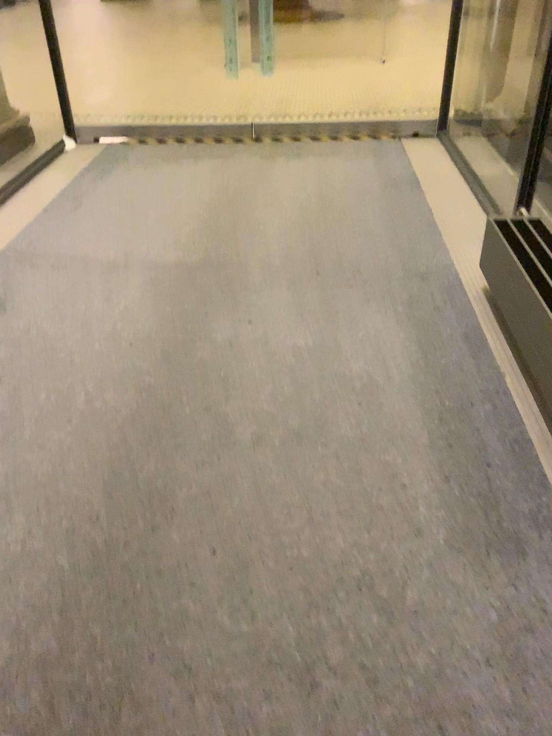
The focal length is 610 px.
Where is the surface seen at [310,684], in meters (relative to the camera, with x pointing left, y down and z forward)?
(-0.07, 0.64, 1.20)

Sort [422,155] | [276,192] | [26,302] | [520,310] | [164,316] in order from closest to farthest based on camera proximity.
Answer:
[520,310]
[164,316]
[26,302]
[276,192]
[422,155]

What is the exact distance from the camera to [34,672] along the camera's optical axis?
124 centimetres

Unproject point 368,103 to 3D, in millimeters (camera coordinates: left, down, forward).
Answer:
(-760, -2091, 4961)

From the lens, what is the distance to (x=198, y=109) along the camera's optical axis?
16.4 ft

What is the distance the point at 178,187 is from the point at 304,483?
2639 mm

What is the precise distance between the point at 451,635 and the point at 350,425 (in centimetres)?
69

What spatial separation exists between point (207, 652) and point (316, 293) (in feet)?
5.24

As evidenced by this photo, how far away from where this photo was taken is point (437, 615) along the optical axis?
1.30 metres

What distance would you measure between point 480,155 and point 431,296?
1971mm

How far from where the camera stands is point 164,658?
1.25 m

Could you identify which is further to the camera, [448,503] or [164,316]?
[164,316]

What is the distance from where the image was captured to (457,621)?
129 cm

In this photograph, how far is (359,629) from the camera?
4.23 ft

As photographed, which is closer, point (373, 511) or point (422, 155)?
point (373, 511)

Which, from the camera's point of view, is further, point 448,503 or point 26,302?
point 26,302

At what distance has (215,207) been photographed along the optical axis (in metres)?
3.45

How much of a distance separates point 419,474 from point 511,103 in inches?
135

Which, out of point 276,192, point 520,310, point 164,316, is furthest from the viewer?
point 276,192

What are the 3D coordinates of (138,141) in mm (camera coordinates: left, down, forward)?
(1050, -1682, 4672)

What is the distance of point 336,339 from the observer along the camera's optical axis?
2.24 meters

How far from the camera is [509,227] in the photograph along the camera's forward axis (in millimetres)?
2311

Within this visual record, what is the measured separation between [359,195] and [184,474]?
7.76ft
